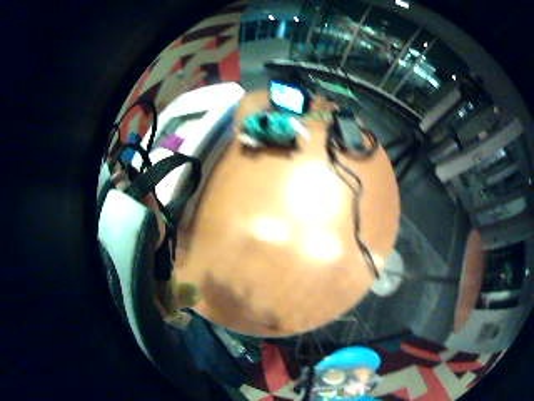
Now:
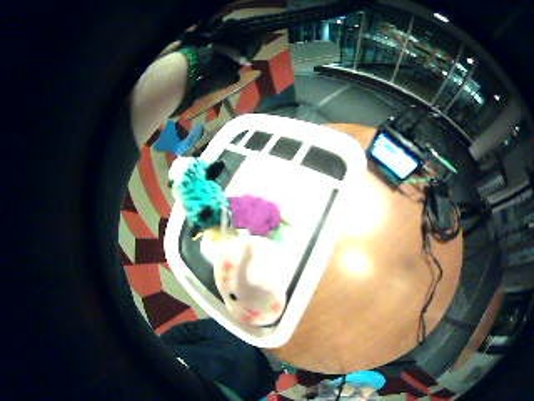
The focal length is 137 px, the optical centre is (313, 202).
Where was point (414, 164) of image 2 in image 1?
[302, 95]
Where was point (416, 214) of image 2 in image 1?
[320, 140]
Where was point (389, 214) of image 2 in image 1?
hidden
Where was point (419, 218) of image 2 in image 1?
[323, 141]
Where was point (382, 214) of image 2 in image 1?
hidden
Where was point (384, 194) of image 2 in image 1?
hidden
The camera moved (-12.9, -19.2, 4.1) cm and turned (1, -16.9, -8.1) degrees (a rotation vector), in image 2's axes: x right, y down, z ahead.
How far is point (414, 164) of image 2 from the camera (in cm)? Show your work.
Same point in image 1: (302, 95)
Lens distortion: too large to triangulate
Depth by eye ~ 24.1 cm
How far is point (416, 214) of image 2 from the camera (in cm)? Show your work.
Same point in image 1: (320, 140)
Lens distortion: too large to triangulate
Depth by eye ~ 29.4 cm
